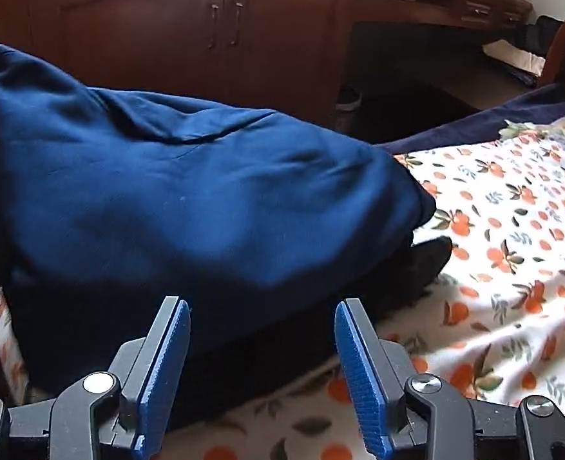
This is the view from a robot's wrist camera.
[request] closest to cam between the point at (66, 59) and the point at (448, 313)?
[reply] the point at (448, 313)
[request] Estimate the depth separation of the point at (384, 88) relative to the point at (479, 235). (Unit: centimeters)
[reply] roughly 79.8 centimeters
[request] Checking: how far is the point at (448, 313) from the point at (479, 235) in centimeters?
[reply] roughly 13.9 centimeters
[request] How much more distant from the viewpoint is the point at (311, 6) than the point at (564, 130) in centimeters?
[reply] roughly 12.8 centimeters
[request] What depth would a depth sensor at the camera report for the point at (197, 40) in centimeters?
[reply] roughly 76.3 centimeters
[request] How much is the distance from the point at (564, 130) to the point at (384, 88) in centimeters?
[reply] roughly 61.3 centimeters
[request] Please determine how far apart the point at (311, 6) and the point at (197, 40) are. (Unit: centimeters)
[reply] roughly 29.8 centimeters
